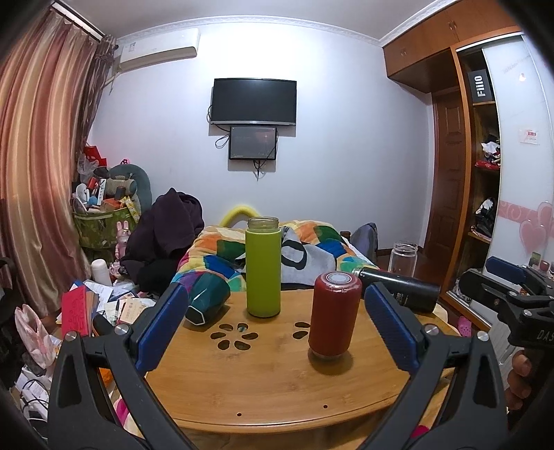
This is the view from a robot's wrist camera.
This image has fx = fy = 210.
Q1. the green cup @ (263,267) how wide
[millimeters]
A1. 62

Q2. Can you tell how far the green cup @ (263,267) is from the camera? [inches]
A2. 13.8

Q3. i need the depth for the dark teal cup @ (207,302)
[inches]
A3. 12.8

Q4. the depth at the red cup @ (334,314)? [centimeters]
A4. 23.0

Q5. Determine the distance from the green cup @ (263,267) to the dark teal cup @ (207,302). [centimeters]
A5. 11.3

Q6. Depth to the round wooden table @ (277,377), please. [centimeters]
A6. 22.5

